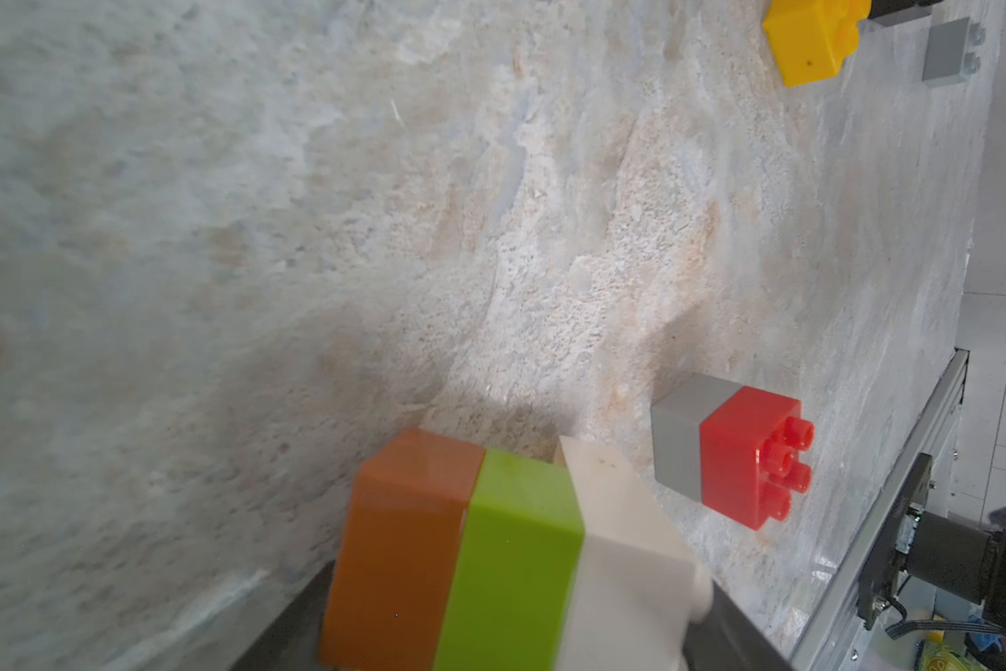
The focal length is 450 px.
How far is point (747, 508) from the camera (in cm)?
14.3
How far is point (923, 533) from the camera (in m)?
0.436
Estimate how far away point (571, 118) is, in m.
0.111
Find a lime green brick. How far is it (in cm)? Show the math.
Position in the image: (522, 531)
Edges: (455, 570), (569, 596)
Size in the image = sqrt((569 - 455)^2 + (596 - 570)^2) = 117 px
Physical size ≈ 1.8 cm
Distance from the camera = focal length * physical size / size in the image = 450 * 1.8 / 117 = 6.9 cm
